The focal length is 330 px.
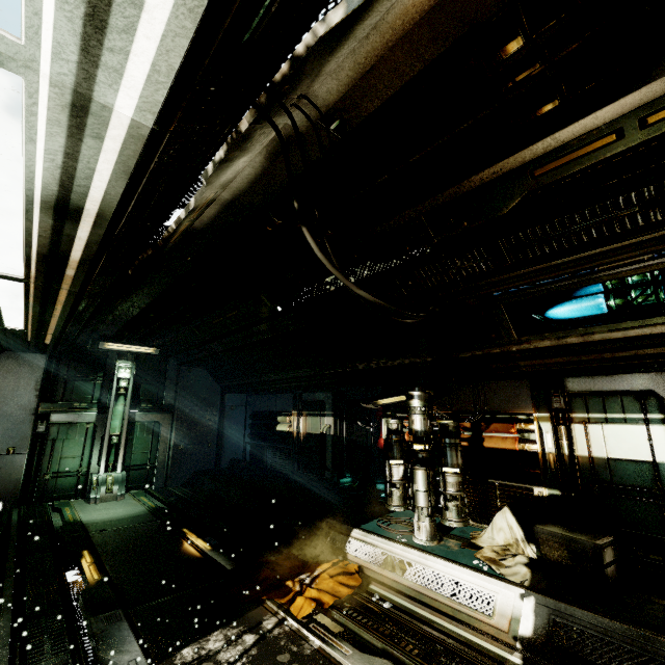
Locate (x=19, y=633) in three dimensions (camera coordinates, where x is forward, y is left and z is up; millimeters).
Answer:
(3770, 3552, -3410)

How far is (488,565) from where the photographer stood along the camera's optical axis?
457cm

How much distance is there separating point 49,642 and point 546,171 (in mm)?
7002

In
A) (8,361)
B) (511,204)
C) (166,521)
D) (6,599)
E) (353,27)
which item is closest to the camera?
(353,27)

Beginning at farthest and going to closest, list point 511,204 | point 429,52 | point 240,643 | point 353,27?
1. point 240,643
2. point 511,204
3. point 429,52
4. point 353,27

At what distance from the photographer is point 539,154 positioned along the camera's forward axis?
2.91 metres

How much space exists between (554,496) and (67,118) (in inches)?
286

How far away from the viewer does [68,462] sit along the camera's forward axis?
952cm

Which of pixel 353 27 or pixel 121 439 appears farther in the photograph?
pixel 121 439

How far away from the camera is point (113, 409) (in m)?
10.1

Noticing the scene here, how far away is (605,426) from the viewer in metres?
5.07

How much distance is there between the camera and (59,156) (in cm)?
209

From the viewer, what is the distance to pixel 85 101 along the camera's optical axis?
1.72 metres

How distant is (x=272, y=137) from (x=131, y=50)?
1388mm

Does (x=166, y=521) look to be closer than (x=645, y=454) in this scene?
No

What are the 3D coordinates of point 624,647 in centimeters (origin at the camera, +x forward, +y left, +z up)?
(321, -282, -304)

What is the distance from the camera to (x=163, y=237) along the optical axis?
4090mm

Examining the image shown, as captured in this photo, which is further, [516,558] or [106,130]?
[516,558]

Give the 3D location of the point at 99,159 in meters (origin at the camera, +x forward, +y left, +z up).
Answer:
(2.12, 1.49, 1.10)

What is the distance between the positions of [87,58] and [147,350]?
1073cm

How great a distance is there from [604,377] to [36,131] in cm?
698

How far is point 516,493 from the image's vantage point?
19.0 ft

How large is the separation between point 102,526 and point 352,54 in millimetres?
9559
